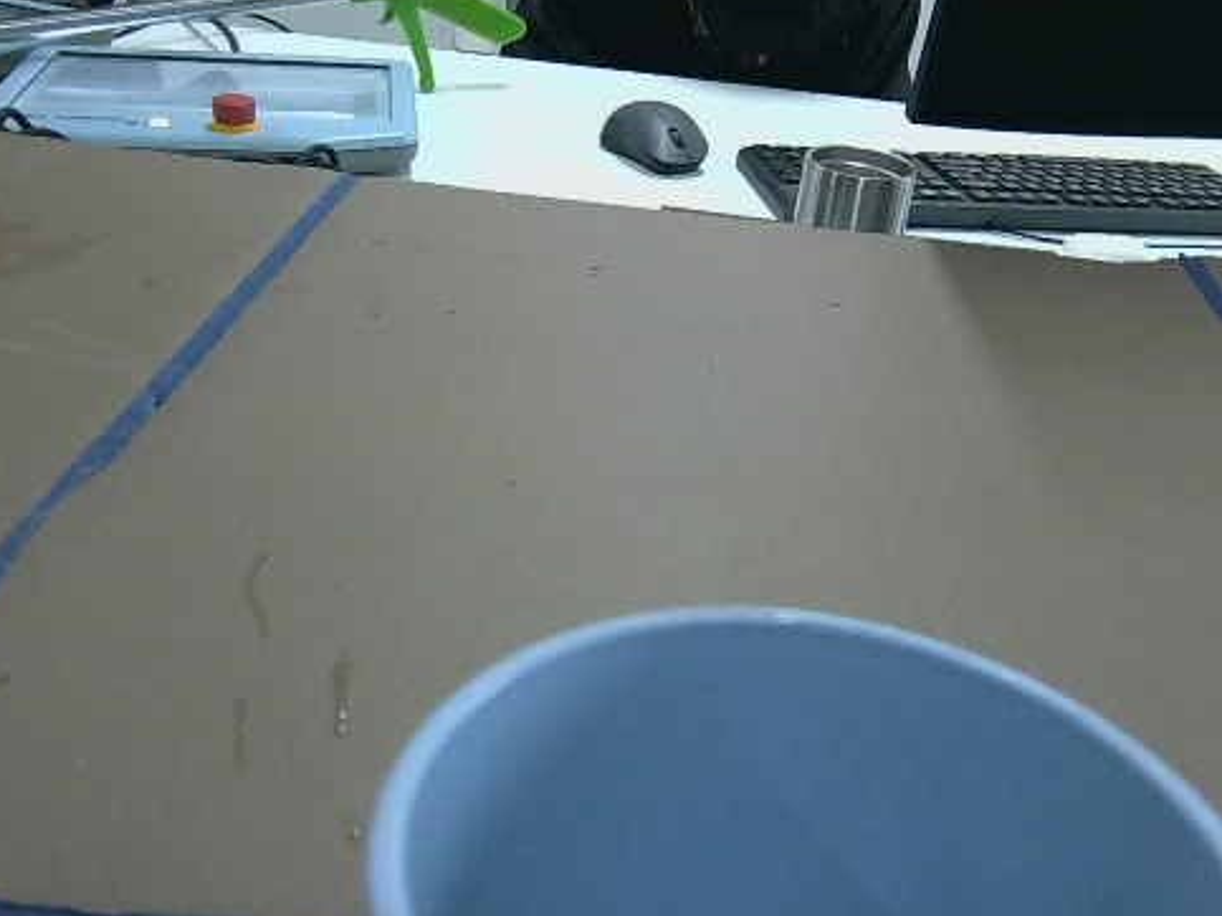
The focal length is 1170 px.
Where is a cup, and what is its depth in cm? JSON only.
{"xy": [689, 813], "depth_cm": 15.5}
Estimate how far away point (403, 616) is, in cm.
28.8
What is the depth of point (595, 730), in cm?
14.8
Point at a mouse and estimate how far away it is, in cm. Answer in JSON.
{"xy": [648, 135], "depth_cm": 94.1}
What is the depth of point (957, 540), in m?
0.343
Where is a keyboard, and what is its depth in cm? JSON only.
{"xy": [1043, 193], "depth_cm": 92.5}
